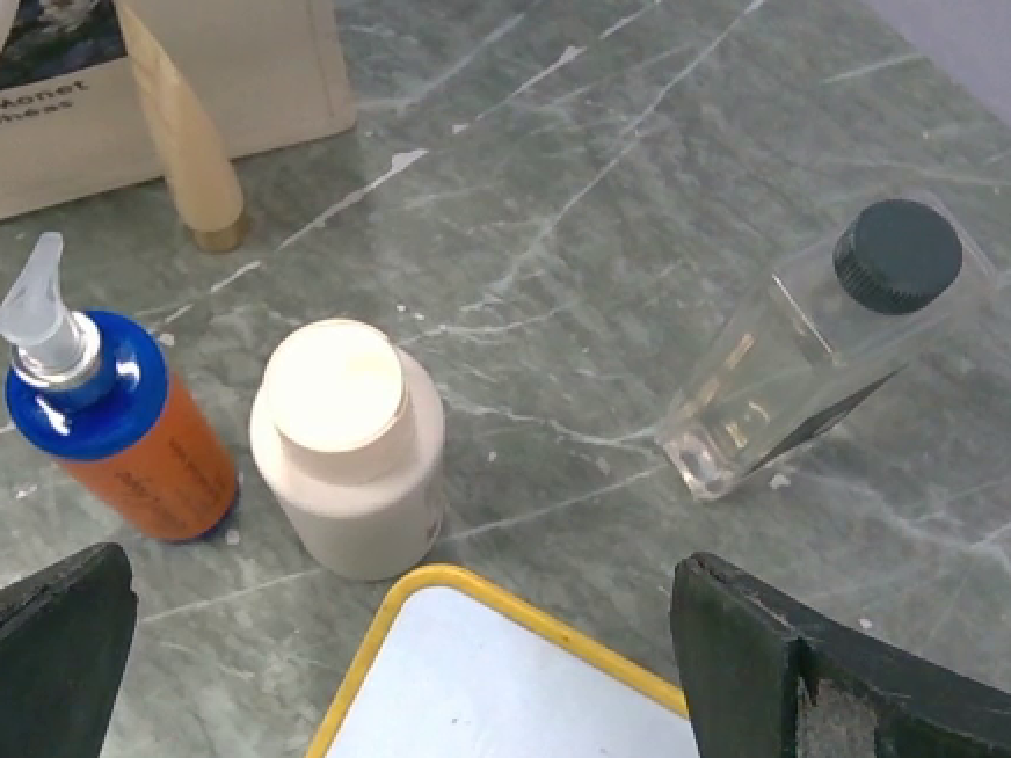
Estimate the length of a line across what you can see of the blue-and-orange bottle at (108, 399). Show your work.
Real span ≈ 5.0 cm
Edge pixels: (50, 452), (160, 353)
Apparent span = sqrt((160 - 50)^2 + (452 - 353)^2) = 148 px
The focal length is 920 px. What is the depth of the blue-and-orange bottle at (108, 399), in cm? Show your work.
Distance from the camera = focal length * real span / apparent span = 920 * 5.0 / 148 = 31.1 cm
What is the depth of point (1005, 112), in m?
0.51
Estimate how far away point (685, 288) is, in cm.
48.0
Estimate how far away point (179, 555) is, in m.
0.43
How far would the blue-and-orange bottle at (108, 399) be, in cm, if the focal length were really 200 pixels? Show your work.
Distance from the camera = focal length * real span / apparent span = 200 * 5.0 / 148 = 6.8 cm
